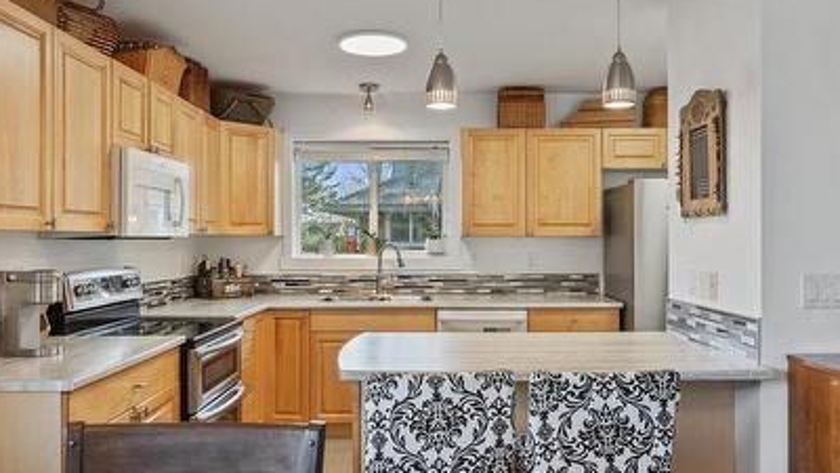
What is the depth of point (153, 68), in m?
3.40
